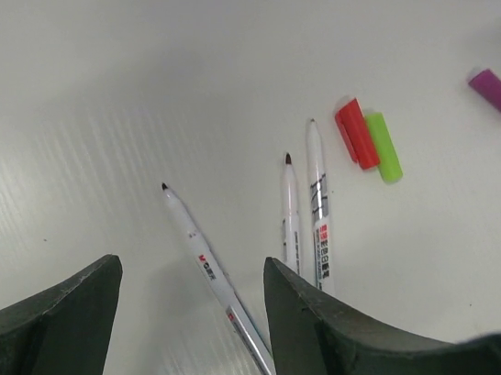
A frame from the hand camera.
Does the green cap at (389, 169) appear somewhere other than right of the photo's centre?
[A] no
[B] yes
A
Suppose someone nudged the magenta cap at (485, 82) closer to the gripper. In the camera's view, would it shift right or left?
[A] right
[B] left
B
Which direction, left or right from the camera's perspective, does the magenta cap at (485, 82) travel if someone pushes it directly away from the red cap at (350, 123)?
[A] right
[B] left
A
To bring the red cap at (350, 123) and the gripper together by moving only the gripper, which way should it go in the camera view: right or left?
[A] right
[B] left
A
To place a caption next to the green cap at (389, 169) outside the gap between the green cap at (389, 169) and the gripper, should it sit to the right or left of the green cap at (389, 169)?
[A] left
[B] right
B
